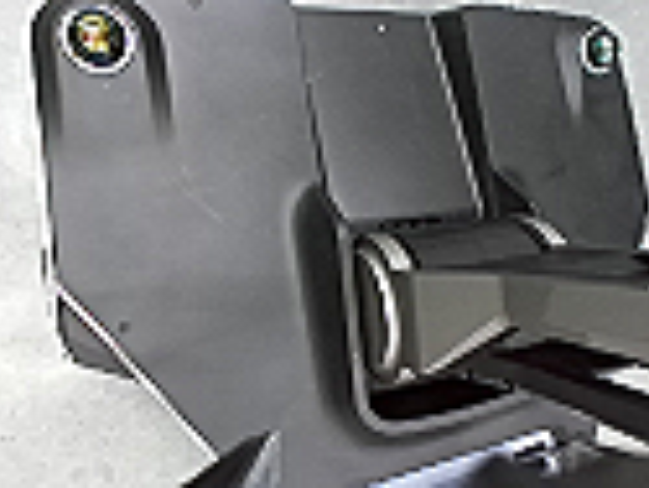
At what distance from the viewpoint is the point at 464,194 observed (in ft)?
1.688

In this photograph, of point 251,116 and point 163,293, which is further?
point 251,116

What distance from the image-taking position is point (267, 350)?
0.397m

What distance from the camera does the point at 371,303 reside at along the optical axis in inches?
14.60

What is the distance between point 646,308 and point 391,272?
0.169 m

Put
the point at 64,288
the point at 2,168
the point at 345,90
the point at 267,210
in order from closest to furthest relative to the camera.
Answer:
1. the point at 64,288
2. the point at 267,210
3. the point at 345,90
4. the point at 2,168

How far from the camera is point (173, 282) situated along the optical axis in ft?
1.274

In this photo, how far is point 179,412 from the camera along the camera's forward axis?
37.5cm

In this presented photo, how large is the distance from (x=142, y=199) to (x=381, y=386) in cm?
25.4

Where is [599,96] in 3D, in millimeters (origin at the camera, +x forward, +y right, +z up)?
(556, 332, 179)

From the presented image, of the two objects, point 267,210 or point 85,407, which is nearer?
point 267,210

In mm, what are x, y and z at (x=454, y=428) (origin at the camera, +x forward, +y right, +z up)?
(433, 121, -172)

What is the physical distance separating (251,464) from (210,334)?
0.973ft

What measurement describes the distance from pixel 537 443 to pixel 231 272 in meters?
0.357

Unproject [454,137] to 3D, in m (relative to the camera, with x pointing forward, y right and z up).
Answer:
(0.525, 0.146, 0.120)

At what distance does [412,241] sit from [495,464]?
0.266 metres

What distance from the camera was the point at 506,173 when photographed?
501mm

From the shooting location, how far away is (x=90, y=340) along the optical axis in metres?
0.389

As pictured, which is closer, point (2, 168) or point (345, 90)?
point (345, 90)

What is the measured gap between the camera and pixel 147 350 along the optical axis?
0.376 m

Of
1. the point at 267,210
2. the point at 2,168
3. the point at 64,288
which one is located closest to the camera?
the point at 64,288

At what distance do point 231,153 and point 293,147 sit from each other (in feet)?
0.183

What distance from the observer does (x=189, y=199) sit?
399 mm
